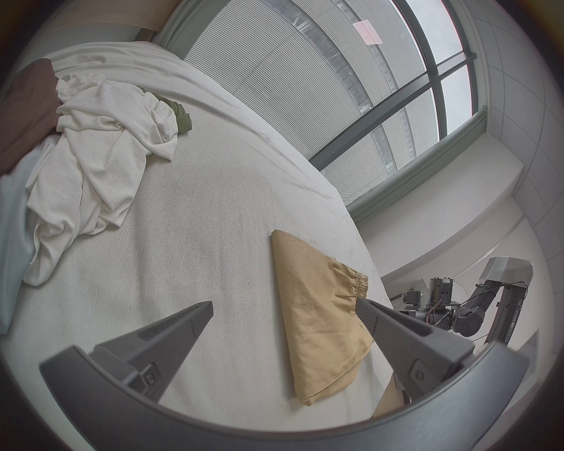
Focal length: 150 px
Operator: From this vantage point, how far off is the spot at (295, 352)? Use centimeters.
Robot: 14.9 cm.
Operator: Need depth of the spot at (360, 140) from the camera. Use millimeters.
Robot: 1176 mm.
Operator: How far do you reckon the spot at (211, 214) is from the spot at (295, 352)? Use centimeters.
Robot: 20.9 cm.
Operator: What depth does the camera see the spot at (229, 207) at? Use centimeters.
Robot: 23.8 cm.
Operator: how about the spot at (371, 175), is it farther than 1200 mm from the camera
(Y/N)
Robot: Y.
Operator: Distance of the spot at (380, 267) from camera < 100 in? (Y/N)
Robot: Y.
